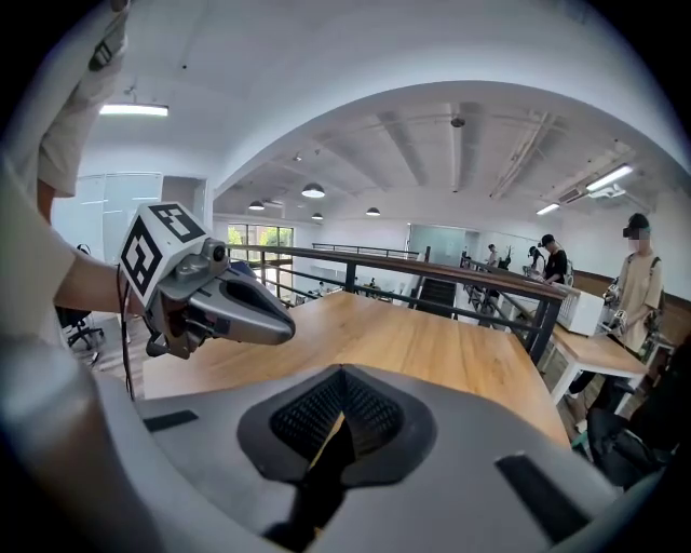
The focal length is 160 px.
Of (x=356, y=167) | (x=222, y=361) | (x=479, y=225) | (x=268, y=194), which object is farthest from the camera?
(x=268, y=194)

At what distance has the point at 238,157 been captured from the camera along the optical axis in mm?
1841

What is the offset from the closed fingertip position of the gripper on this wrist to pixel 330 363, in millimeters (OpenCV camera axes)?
(-30, 164, 302)

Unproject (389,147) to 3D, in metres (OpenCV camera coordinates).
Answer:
(1.052, -3.208, 3.153)

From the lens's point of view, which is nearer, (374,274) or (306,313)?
(306,313)

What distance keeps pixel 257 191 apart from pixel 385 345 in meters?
6.778

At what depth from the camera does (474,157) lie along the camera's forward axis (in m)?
2.652

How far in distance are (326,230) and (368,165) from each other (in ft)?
12.071

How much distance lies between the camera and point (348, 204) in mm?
6520

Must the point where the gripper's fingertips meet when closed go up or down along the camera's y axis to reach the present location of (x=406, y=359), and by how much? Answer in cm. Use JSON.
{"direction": "down", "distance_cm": 17.3}

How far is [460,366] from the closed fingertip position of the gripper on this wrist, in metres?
0.491

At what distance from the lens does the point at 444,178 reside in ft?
13.555

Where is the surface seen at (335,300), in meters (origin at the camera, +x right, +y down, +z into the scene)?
(-0.052, 0.099, 0.859)

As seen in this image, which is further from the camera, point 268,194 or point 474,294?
point 268,194

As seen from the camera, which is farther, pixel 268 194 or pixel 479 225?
pixel 268 194

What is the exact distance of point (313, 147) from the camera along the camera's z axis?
316.1 cm

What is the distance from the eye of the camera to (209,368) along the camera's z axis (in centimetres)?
31.3

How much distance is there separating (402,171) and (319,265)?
4.927m

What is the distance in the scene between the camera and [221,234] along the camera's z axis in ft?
16.050

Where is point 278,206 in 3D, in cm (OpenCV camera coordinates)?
(-257.4, -290.3, 568.0)

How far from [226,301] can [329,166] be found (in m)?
5.250

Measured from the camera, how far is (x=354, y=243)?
7024mm

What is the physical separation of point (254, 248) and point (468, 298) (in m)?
4.453

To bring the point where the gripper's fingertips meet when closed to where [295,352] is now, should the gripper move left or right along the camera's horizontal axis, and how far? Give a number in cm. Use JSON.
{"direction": "left", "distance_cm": 13.6}

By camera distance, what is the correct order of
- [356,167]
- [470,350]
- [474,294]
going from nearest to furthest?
[470,350] < [474,294] < [356,167]

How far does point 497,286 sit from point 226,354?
114.4 centimetres

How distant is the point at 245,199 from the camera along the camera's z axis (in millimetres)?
4994
